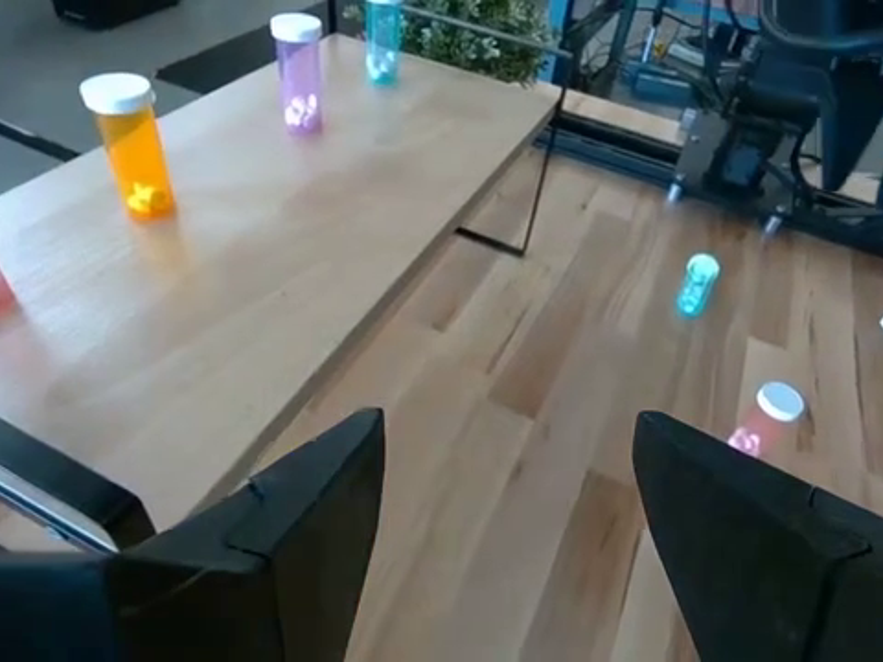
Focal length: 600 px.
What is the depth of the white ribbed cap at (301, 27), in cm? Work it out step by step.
True span ≈ 2.7 cm
Opposite edges: (271, 27), (321, 27)
Span in the image = 321 − 271 = 50 px
Distance = focal length × true span / span in the image = 600 × 2.7 / 50 = 32.4 cm
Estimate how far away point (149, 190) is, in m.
0.280
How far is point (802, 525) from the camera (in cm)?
6.5
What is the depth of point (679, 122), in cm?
78.4
